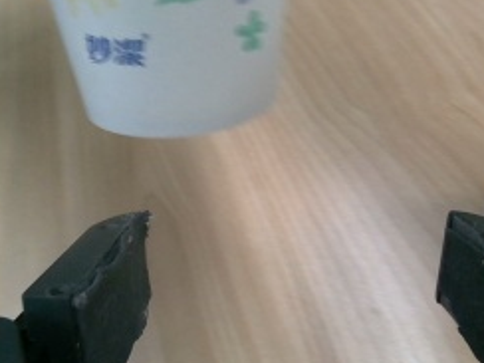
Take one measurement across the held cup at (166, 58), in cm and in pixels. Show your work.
Actual size ≈ 5.1 cm
Endpoints: (70, 58), (278, 58)
Size in the image = 278 - 70 = 208 px
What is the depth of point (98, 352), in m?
0.071
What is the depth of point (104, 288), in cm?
7.4
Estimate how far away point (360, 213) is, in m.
0.211
